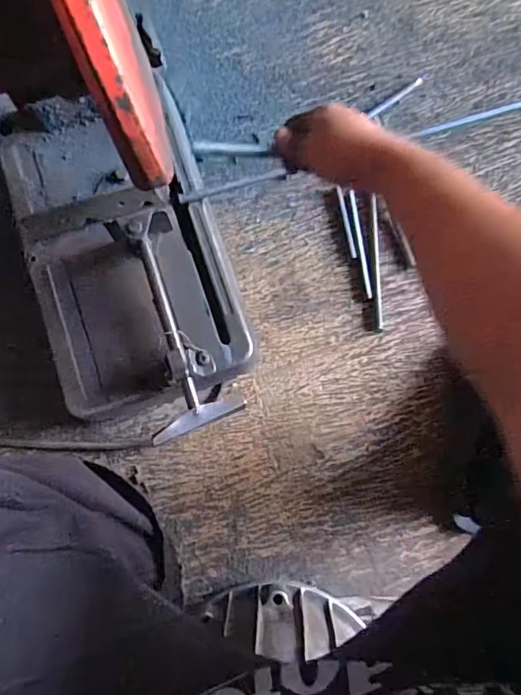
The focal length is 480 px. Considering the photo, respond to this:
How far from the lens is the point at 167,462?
67.2 centimetres

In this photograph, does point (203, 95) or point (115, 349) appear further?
point (203, 95)

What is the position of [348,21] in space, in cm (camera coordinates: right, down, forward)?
(13.9, -51.6, 76.5)

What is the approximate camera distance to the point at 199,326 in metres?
0.63

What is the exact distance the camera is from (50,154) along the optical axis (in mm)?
662

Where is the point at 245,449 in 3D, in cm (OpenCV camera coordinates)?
(-2.1, 14.3, 67.7)

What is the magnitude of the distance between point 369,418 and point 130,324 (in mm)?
353

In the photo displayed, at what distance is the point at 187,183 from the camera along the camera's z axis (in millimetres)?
657

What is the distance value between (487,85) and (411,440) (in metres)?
0.56

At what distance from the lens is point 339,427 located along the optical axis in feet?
2.23

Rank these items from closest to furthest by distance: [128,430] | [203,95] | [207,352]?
[207,352]
[128,430]
[203,95]

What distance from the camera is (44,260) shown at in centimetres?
64.1

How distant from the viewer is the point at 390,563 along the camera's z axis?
0.65m

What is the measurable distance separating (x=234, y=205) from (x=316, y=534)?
48.5cm

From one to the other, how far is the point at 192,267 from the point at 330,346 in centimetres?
22.5

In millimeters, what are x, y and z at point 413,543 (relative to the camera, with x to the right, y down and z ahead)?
(209, 266, 657)

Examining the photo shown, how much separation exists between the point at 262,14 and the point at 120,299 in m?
0.53

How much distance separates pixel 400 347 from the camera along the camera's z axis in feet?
2.26

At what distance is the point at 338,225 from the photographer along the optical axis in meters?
0.72

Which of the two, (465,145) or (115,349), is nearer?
(115,349)

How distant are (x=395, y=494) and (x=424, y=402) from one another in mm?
133

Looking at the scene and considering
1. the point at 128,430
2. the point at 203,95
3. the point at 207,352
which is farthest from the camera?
the point at 203,95
